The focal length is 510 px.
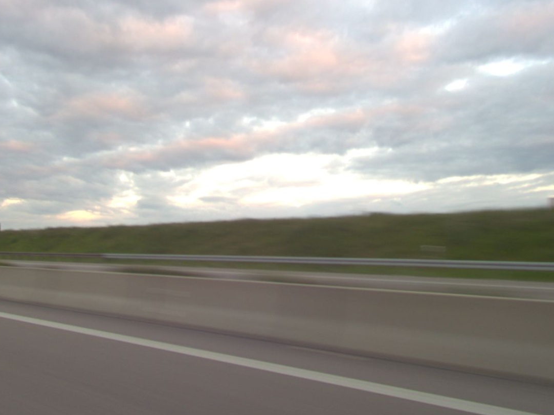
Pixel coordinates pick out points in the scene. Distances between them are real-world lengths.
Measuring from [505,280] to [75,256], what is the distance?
32044 mm

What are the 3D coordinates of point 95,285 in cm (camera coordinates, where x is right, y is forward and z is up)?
(-369, 1000, -155)

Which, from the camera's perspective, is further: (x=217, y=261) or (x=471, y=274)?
(x=217, y=261)

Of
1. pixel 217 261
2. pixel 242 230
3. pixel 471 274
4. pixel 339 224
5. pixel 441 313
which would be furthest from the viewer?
pixel 242 230

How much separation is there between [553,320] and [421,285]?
15.4 metres

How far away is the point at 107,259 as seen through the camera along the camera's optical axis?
38.5 meters

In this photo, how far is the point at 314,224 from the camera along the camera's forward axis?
36.2 m

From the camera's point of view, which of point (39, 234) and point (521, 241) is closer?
point (521, 241)

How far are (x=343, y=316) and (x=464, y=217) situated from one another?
86.1 ft

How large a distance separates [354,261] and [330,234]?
376 centimetres

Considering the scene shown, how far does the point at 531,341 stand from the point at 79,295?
827 cm

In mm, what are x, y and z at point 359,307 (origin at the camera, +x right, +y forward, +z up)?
(1045, 6654, -1255)

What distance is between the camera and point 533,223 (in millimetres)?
28050

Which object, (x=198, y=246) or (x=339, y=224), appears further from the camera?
(x=198, y=246)

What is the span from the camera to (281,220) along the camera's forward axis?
39351mm

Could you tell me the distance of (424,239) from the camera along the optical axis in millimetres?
30327

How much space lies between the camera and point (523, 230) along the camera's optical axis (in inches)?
1091

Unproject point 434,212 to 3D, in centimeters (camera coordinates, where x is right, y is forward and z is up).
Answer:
(969, 3318, -39)

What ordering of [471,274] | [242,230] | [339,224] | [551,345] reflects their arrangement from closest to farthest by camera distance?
[551,345] → [471,274] → [339,224] → [242,230]

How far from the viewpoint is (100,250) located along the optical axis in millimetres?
46143

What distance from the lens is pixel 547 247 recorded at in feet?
86.1

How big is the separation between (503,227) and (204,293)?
24.3 m

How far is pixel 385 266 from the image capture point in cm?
2549
